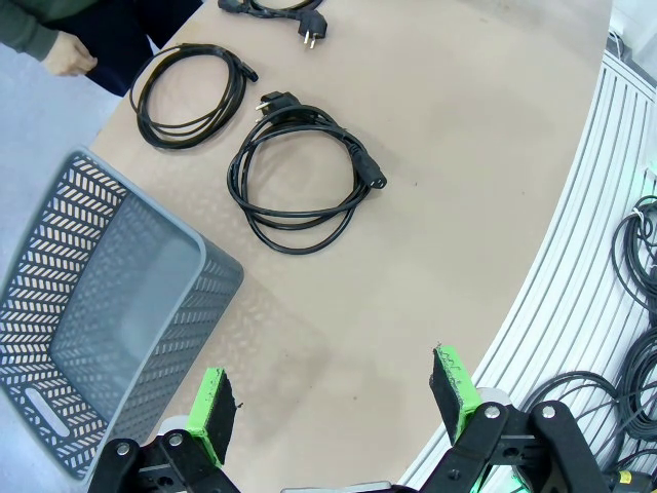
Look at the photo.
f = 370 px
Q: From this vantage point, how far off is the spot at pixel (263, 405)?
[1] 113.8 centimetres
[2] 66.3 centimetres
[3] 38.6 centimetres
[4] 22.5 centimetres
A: [3]
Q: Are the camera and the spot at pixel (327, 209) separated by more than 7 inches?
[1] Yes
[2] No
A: [1]
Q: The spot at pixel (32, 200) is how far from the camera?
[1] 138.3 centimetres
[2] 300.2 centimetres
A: [1]
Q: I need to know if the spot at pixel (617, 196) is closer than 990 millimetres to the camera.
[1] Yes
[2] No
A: [1]
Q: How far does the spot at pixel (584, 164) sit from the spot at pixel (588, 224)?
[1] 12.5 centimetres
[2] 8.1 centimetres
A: [2]
